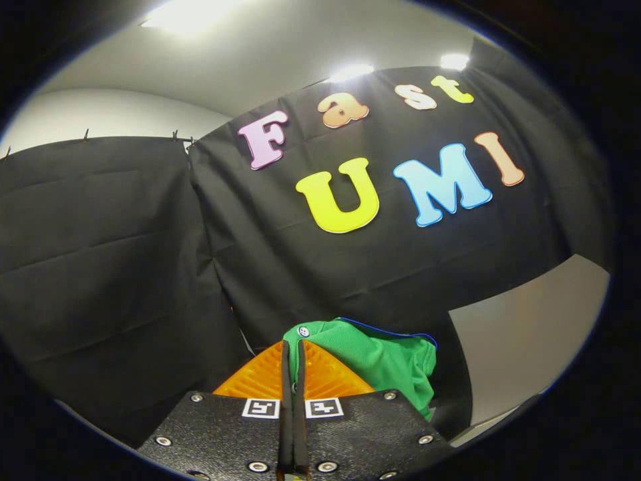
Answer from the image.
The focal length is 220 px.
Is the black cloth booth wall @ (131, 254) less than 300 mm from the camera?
Nope.

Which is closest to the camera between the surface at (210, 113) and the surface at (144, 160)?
surface at (144, 160)

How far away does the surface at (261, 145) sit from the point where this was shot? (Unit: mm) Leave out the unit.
955

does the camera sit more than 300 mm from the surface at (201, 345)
Yep.

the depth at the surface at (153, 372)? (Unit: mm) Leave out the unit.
451

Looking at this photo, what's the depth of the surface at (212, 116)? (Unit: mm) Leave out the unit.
1789

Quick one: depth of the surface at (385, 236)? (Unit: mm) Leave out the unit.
847

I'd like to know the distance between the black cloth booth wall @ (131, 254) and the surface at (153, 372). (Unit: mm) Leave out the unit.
502

